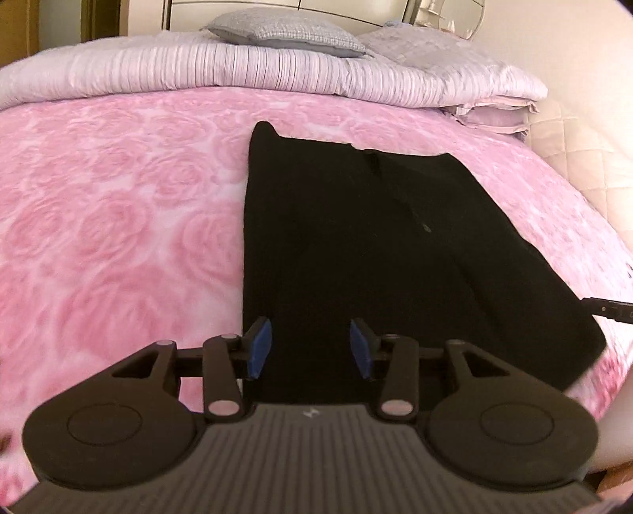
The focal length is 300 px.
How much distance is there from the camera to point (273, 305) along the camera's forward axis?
8.77 inches

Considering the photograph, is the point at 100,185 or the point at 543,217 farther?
the point at 543,217

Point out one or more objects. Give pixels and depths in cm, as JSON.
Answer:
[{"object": "bedspread", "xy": [118, 218], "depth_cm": 27.3}, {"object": "folded quilt", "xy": [237, 67], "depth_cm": 57.2}, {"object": "pillow", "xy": [285, 33], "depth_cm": 60.3}, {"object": "garment", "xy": [356, 245], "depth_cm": 28.7}]

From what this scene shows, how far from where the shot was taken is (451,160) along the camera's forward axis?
1.716ft

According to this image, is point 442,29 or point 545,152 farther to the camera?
point 442,29

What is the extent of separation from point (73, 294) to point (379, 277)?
0.277m

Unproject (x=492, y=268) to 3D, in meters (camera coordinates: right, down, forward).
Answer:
(0.218, 0.019, 0.306)

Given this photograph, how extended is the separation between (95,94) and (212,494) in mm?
815

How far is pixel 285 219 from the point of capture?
30.1 centimetres

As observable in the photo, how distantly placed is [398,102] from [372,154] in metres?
0.412

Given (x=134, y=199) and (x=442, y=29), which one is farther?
(x=442, y=29)

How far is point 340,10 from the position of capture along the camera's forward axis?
1.602 meters

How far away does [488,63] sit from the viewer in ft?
2.365

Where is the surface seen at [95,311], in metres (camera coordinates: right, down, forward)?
(-0.176, 0.049, 0.191)

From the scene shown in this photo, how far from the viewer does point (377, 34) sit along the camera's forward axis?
3.546 feet

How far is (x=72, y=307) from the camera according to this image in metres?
0.186

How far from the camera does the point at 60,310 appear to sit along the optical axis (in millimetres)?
180

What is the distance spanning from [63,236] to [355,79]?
719 mm
